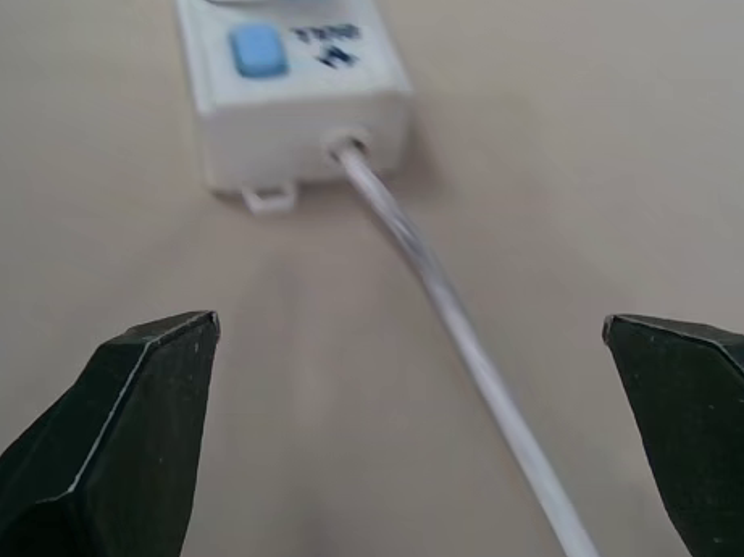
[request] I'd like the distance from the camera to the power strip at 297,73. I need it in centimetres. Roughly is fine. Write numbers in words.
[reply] seventeen centimetres
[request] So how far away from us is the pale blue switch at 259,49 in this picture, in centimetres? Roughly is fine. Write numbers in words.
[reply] seventeen centimetres
